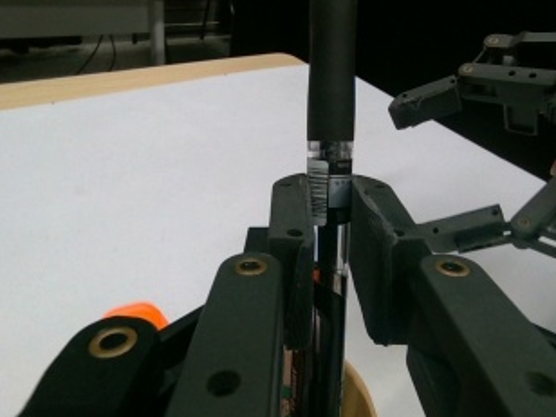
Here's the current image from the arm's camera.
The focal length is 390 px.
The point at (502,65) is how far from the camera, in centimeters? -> ~20.8 centimeters.
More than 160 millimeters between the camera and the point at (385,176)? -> Yes.
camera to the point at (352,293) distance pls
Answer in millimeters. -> ~269 millimeters.
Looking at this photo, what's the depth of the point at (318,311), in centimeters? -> ~10.7 centimeters.
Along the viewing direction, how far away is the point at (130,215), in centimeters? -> ~29.5 centimeters.
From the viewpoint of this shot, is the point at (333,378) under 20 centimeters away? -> Yes.
